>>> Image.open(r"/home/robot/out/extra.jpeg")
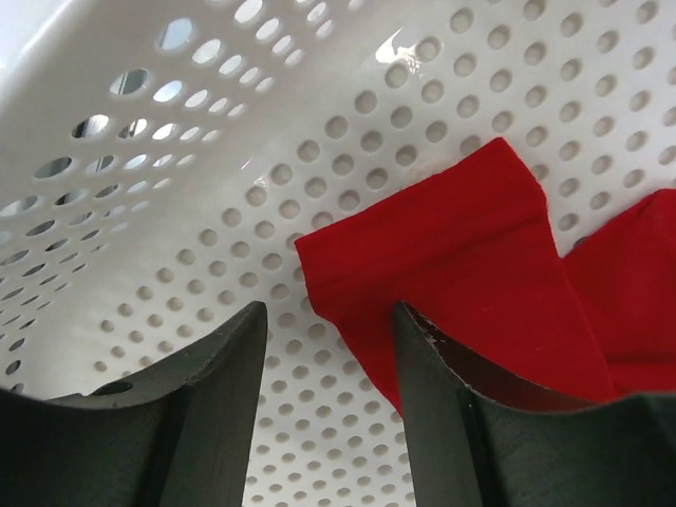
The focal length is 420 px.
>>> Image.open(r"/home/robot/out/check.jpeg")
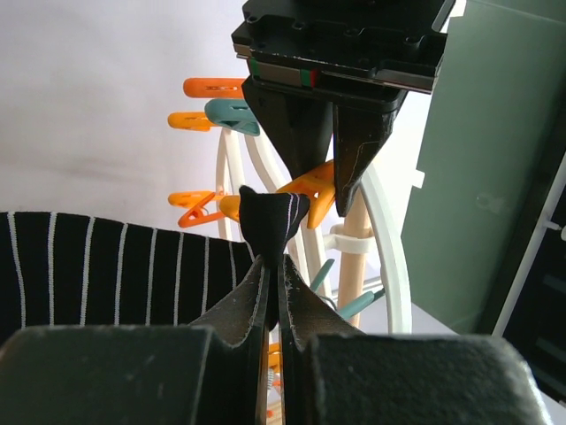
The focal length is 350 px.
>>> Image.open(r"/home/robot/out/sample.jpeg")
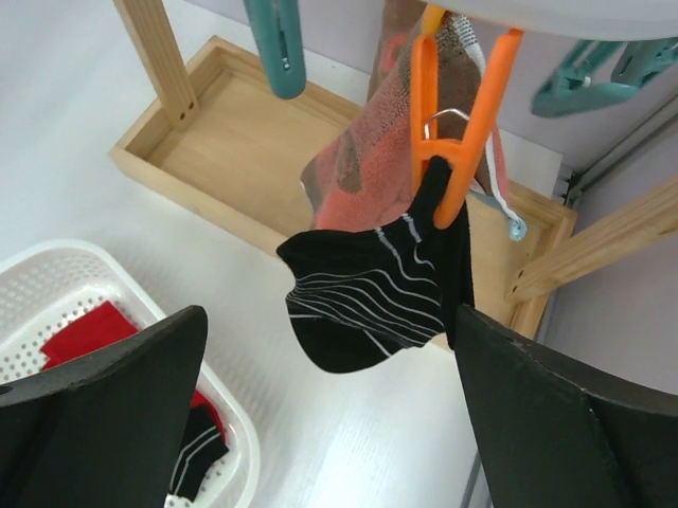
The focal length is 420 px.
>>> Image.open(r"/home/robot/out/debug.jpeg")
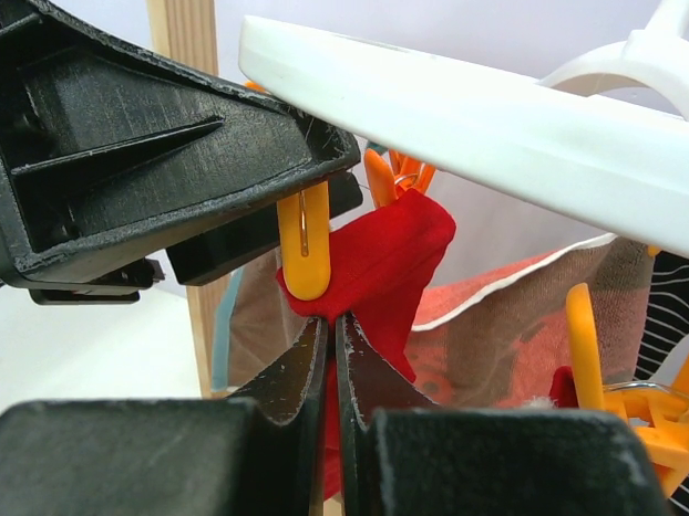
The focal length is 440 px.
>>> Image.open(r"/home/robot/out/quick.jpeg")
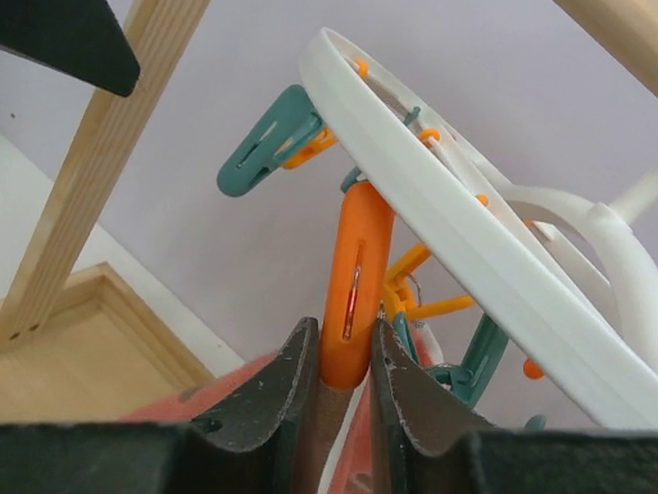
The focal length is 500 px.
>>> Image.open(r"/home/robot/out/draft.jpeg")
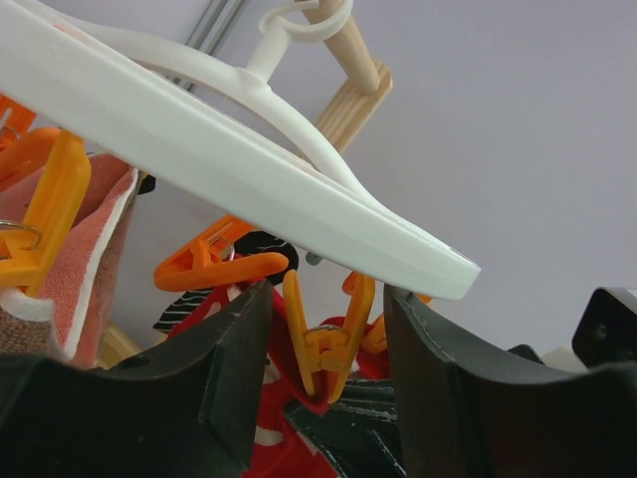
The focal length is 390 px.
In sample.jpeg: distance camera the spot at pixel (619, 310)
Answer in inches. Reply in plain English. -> The depth is 17.0 inches.
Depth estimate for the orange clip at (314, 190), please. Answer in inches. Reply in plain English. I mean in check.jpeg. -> Roughly 7.0 inches.
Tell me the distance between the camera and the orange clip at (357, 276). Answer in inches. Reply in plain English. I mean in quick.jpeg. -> Its depth is about 5.5 inches.
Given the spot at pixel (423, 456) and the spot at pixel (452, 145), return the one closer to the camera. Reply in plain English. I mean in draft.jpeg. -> Looks like the spot at pixel (423, 456).
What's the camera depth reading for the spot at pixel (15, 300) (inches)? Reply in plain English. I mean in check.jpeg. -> Close to 7.5 inches.
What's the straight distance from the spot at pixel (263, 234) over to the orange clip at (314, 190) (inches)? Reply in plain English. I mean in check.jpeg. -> Somewhere around 2.1 inches.
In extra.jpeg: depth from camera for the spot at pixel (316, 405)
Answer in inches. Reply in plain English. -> Its depth is about 6.7 inches.
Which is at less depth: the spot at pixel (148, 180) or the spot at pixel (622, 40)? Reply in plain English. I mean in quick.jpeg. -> It's the spot at pixel (622, 40).
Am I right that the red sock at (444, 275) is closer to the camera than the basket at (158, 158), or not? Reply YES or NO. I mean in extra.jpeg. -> NO.
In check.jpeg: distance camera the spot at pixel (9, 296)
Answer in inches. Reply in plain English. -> 7.5 inches, roughly.
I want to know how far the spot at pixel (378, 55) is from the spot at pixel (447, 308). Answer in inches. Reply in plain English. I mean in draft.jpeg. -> The distance is about 14.3 inches.
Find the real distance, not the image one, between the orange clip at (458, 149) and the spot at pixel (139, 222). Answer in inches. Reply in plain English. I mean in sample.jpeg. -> Close to 20.1 inches.
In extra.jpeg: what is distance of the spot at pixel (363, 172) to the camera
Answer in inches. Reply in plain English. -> That's 5.4 inches.
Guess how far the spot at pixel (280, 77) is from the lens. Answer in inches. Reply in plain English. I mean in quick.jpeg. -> That's 21.8 inches.
